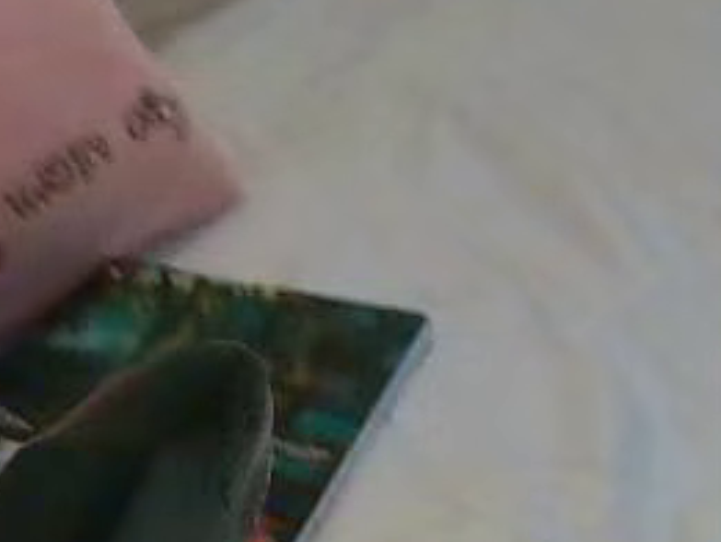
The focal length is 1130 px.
Question: Estimate how far from the lens the book at 310,358 is. (Unit: millimetres)
Answer: 425

Question: Of the surface at 332,441 and the surface at 335,136, which one is farther from the camera?
Answer: surface at 335,136

Question: What's the distance from my viewpoint to the surface at 321,272? (Unit: millimetres)
Answer: 512

Question: When you look at this picture and think about how far things are from the camera, which would you say is nearer, the surface at 390,460 or the surface at 62,34?
Answer: surface at 390,460

